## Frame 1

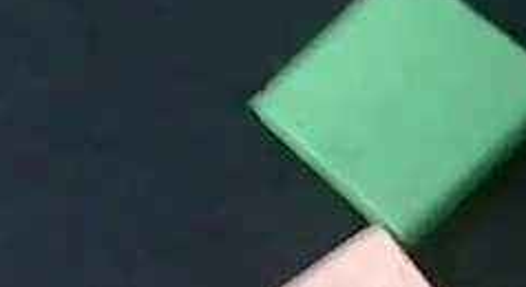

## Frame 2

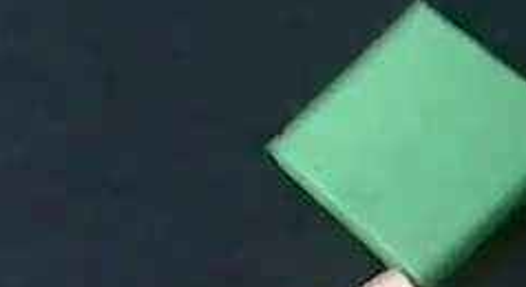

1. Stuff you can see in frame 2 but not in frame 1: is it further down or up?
Up.
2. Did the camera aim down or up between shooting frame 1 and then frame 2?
Up.
